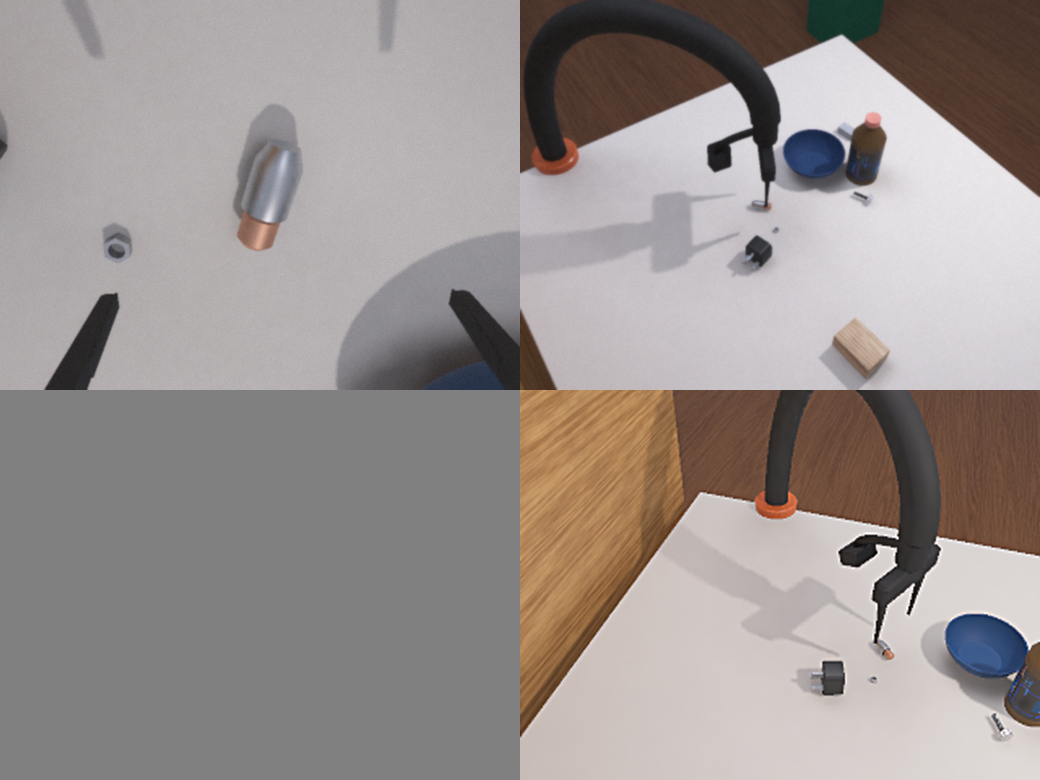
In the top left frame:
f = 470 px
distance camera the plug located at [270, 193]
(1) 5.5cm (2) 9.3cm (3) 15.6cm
3
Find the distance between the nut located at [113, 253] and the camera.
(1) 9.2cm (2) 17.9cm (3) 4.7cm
2
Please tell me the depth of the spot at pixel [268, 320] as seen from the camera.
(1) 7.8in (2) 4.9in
1
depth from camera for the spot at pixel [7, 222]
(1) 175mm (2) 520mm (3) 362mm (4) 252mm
1
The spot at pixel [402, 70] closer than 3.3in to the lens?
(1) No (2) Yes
1
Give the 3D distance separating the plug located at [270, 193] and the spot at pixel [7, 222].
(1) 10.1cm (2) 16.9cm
1
